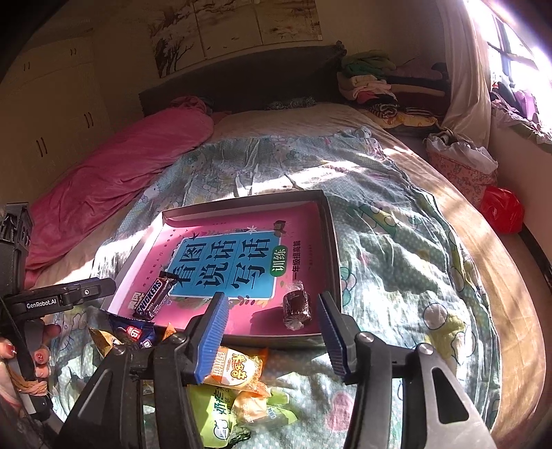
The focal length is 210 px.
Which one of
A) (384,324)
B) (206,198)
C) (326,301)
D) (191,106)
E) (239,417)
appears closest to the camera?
(326,301)

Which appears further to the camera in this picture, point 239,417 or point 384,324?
point 384,324

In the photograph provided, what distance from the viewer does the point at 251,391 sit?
0.449 feet

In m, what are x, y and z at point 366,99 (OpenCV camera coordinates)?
(0.669, -1.024, 1.168)

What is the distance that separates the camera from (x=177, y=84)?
1590mm

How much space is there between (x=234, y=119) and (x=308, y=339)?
5.145 ft

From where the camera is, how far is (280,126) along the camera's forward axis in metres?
0.87

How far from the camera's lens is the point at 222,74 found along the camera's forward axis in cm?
152.9

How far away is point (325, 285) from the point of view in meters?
0.22

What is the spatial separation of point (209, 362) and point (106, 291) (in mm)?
172

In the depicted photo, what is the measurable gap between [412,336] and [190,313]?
0.800 ft

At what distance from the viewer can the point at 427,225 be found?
0.809ft

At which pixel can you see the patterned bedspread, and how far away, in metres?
(397, 242), 0.244 metres

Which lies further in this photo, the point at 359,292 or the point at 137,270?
the point at 137,270

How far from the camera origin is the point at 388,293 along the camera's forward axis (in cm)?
20.9

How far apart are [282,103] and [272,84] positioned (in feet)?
0.94

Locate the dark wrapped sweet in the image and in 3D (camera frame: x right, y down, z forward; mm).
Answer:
(297, 306), at (21, 57, 180)

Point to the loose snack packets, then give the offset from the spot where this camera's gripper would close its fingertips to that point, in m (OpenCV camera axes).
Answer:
(235, 370), offset (-0.032, 0.066, 0.016)

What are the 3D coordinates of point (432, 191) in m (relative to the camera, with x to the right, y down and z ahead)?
(0.314, -0.100, 0.323)

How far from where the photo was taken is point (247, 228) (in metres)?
0.32
